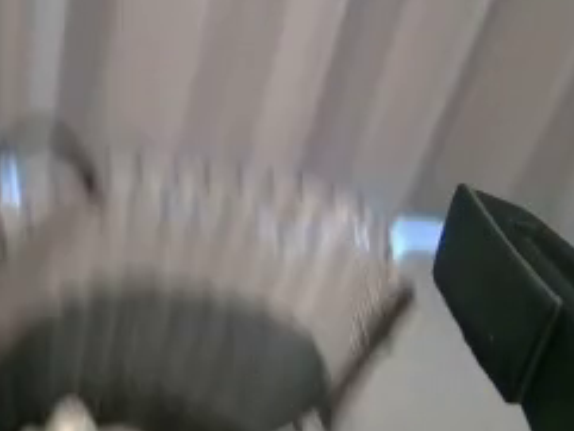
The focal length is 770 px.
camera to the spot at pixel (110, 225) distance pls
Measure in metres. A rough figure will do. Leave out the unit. 0.7
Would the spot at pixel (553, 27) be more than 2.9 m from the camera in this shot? No
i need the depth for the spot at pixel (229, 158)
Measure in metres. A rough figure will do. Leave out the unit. 1.5
